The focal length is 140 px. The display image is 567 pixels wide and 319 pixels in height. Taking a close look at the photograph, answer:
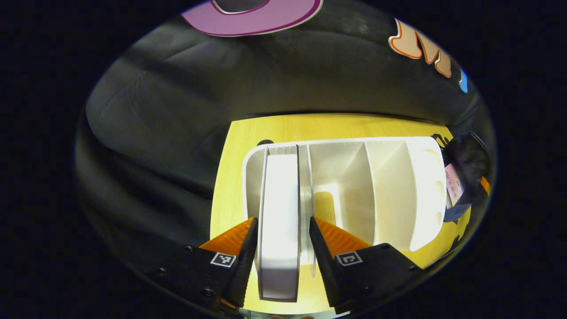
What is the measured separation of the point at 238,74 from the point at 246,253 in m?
0.36

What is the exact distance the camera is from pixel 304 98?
0.36 m

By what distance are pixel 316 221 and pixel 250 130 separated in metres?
0.41

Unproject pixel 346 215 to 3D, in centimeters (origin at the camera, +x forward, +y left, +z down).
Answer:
(27.1, -14.0, 13.4)

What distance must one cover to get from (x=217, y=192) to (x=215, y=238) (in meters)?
0.30

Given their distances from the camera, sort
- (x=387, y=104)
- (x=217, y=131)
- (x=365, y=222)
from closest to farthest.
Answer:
(x=365, y=222)
(x=387, y=104)
(x=217, y=131)

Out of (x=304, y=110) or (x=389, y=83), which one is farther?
(x=304, y=110)

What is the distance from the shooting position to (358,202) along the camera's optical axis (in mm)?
209

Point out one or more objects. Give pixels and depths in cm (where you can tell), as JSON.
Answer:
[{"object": "white bookshelf", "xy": [390, 195]}, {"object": "white book", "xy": [279, 221]}, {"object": "pinkish book", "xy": [452, 188]}, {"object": "yellow table", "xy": [328, 126], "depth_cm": 43.7}]

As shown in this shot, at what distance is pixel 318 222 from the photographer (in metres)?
0.12

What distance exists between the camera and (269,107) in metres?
0.41

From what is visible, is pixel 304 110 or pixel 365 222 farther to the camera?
pixel 304 110

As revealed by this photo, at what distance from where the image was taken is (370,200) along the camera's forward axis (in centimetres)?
16.2

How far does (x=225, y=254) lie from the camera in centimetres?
6.5

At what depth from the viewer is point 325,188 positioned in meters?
0.33

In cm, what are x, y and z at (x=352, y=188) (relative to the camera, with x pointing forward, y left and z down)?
(23.6, -12.9, 5.7)

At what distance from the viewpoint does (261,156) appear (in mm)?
191

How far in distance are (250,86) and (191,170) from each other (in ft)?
1.26
